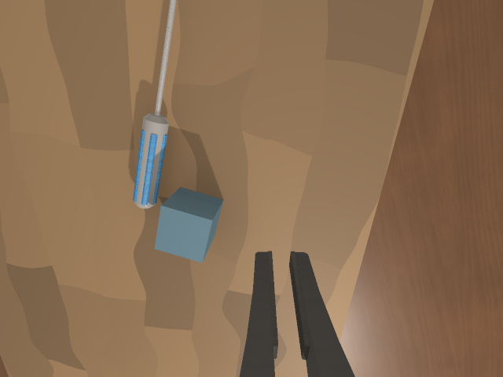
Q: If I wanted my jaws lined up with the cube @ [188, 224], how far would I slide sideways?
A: left: 4.9 cm
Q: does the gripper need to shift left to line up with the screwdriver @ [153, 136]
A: yes
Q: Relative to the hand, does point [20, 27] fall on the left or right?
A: left
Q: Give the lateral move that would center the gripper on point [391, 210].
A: right: 7.9 cm
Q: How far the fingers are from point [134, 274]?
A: about 16.2 cm
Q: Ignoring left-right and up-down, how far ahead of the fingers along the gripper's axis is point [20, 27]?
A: about 11.1 cm
